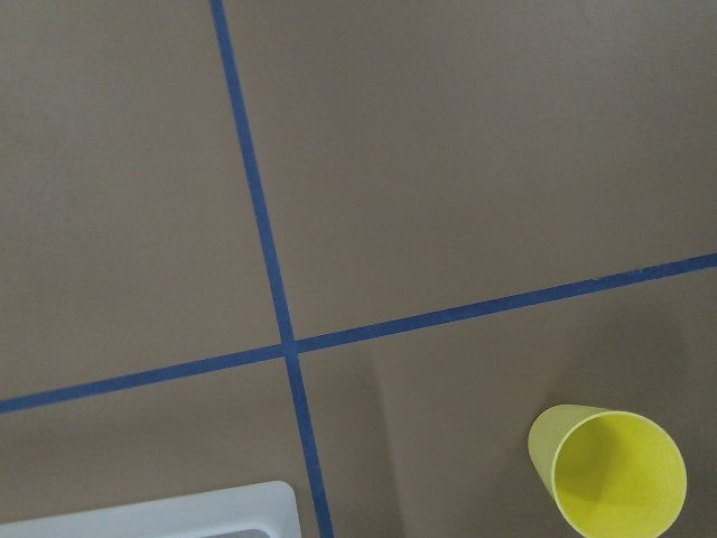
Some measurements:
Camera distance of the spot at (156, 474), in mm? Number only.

391

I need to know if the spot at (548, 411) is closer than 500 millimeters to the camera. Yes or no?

Yes

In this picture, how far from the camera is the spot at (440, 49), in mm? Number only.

409

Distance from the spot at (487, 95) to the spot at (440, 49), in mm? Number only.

52

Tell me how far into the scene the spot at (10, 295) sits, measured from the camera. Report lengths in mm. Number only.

403

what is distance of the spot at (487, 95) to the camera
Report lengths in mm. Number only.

405

